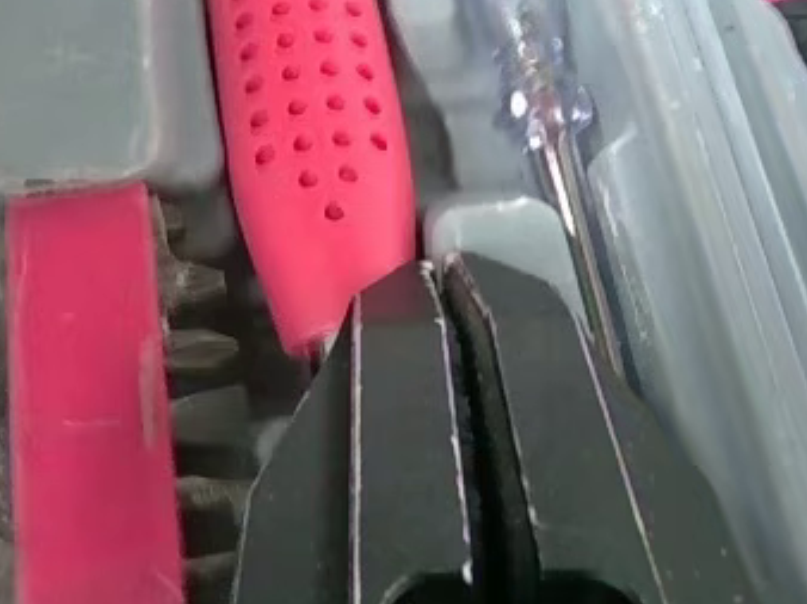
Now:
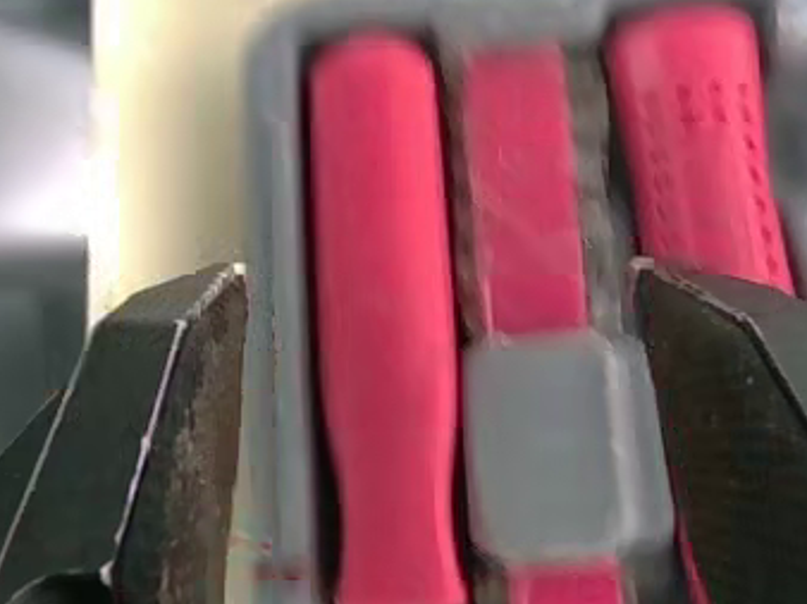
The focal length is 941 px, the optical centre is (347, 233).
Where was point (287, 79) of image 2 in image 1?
out of view
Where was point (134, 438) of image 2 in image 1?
on the gripper
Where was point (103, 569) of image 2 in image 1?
on the gripper
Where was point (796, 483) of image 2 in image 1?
on the gripper
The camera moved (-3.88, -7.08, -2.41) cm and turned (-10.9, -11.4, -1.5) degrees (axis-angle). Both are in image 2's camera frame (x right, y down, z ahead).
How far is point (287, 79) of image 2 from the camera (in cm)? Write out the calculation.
In image 1: out of view, so can't triangulate
Depth by eye ≈ 14.8 cm
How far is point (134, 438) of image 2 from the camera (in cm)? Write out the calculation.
In image 1: it moves with the camera, so can't triangulate
Depth by eye ≈ 6.4 cm
